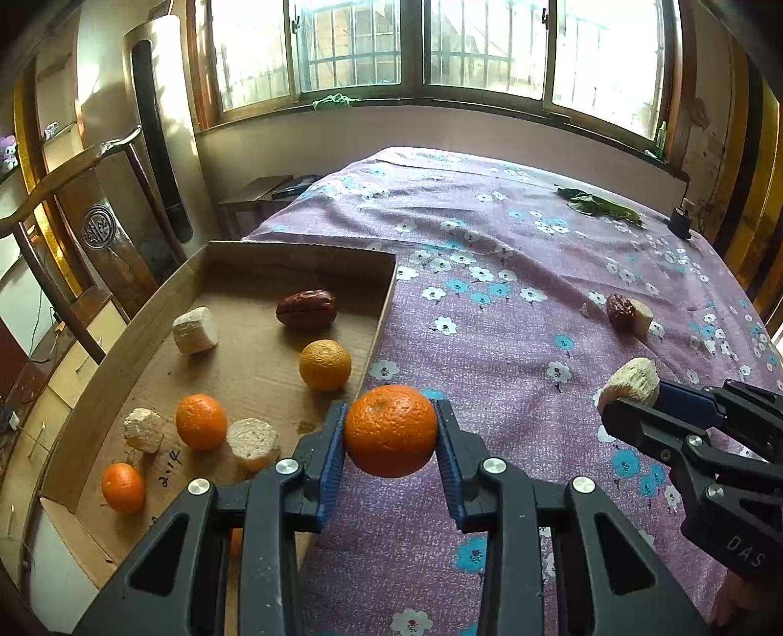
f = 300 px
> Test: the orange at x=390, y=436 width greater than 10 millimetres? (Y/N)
Y
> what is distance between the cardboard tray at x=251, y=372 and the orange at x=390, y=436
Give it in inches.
roughly 6 inches
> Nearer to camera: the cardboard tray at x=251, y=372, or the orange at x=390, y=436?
the orange
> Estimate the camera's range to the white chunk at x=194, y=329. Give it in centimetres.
roughly 19 centimetres
